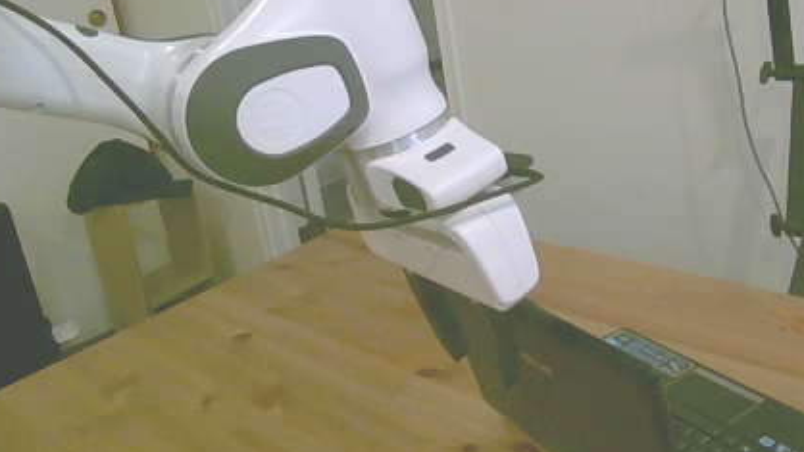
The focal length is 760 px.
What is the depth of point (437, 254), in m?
0.546
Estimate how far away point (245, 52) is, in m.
0.445
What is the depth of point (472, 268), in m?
0.511
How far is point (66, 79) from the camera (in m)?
0.488
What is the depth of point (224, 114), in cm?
43.5
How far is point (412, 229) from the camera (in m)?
0.568
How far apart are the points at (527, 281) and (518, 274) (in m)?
0.010
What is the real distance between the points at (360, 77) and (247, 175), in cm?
9.1
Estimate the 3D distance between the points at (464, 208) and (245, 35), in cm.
17.4
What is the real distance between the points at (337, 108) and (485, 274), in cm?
14.2
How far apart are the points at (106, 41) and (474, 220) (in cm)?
27.3
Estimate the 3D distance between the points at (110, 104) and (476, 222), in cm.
25.8
